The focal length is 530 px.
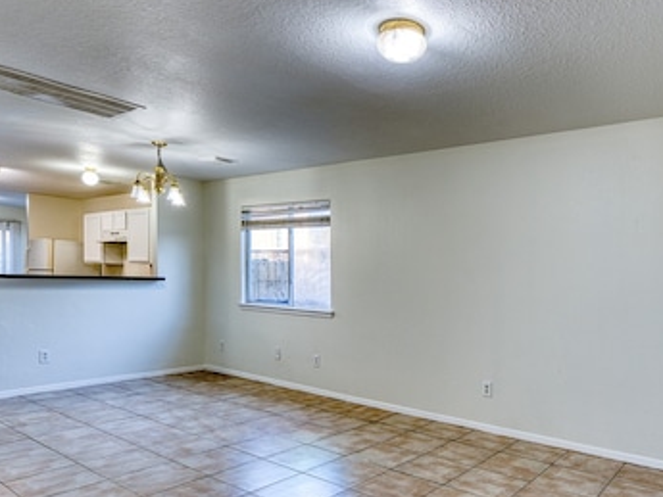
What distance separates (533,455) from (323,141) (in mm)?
2864

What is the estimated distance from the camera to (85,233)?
823cm

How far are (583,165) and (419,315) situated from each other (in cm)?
183

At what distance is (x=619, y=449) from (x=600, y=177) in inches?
74.0

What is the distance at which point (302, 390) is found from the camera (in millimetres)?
5532

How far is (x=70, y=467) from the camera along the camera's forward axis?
356cm

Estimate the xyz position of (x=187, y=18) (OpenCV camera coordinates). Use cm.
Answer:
(-57, -95, 234)

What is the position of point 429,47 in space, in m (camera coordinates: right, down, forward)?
(0.47, -0.93, 2.43)

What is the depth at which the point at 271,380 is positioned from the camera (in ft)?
19.4

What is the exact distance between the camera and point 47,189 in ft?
25.3

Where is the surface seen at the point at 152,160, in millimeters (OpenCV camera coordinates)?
(-1628, -819, 5359)

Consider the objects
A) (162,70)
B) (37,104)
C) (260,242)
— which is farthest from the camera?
(260,242)

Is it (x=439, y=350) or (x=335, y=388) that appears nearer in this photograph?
(x=439, y=350)

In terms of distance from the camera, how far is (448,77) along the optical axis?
2789 millimetres

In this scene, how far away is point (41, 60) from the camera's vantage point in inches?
115

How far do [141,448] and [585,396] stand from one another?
124 inches

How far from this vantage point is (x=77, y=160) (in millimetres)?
5546

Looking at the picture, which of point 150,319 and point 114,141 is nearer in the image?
point 114,141

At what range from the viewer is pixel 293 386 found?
18.6 ft

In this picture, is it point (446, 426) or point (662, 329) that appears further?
point (446, 426)

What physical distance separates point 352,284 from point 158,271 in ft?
8.74

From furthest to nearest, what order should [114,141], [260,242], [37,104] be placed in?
[260,242] → [114,141] → [37,104]

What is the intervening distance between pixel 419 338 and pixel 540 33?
2868mm
